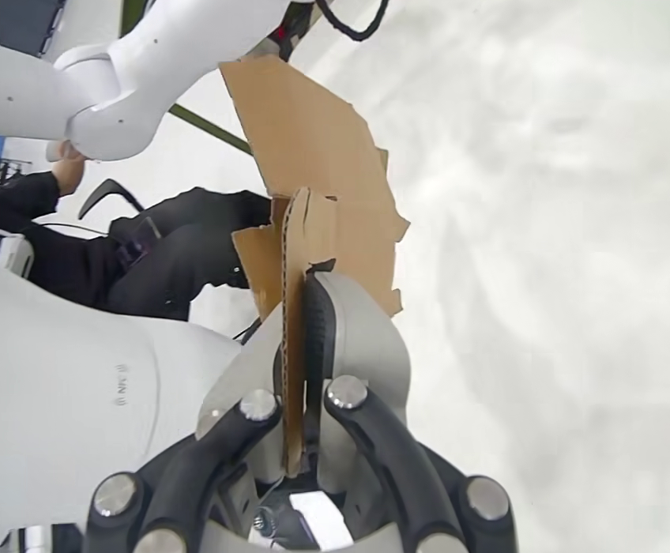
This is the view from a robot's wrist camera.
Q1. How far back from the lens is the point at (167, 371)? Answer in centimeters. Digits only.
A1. 37.0

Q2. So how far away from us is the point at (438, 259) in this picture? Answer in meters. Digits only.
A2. 0.408

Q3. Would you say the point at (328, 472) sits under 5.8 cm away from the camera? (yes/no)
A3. No.

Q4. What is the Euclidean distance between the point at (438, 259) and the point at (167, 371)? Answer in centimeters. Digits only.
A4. 30.3

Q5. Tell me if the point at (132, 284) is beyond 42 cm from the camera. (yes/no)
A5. Yes.

